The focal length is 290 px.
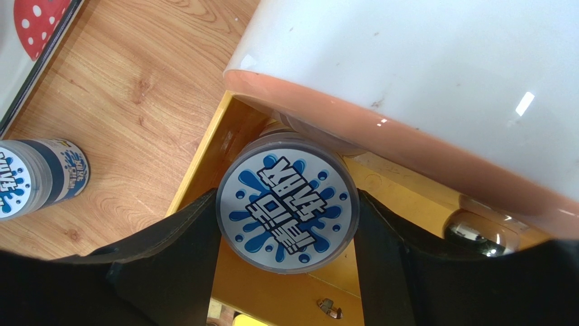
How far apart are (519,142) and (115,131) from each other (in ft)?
1.064

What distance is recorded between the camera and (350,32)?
0.231ft

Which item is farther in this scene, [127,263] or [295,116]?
[295,116]

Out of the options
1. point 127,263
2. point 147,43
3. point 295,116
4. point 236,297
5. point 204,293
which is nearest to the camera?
point 127,263

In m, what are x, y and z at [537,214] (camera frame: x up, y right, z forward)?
(-0.011, 0.054, 0.062)

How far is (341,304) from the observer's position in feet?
0.629

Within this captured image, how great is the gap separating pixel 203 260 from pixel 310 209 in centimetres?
4.7

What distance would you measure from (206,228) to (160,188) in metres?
0.212

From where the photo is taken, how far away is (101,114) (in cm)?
29.2

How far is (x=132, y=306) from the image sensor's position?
6.3cm

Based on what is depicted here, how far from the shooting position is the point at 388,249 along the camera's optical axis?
8.7cm

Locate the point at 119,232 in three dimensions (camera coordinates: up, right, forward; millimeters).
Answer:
(-75, -176, 306)

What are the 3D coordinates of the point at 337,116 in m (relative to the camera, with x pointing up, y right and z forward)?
(0.011, 0.013, 0.072)

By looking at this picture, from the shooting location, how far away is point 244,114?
0.143m

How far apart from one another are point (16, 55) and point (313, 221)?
0.337 m

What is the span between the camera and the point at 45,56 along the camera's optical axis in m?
0.268

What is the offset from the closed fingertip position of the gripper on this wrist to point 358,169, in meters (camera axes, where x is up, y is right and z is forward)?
(0.012, 0.053, 0.062)

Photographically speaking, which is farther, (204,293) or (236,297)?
(236,297)

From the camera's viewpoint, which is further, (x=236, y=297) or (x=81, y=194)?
(x=81, y=194)

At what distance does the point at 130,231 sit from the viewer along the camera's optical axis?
30.7 cm

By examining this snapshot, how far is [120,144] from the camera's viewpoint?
0.971 feet

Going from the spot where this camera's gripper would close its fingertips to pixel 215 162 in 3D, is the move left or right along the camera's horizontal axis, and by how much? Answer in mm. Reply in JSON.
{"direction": "left", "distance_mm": 34}

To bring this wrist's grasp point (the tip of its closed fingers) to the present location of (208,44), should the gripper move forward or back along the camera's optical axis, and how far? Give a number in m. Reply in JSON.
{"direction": "forward", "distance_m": 0.139}

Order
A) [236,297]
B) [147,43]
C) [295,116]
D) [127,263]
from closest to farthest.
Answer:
1. [127,263]
2. [295,116]
3. [236,297]
4. [147,43]

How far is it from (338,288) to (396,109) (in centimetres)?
18.0

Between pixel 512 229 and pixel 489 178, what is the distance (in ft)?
0.159

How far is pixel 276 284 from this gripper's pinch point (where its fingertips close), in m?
0.059
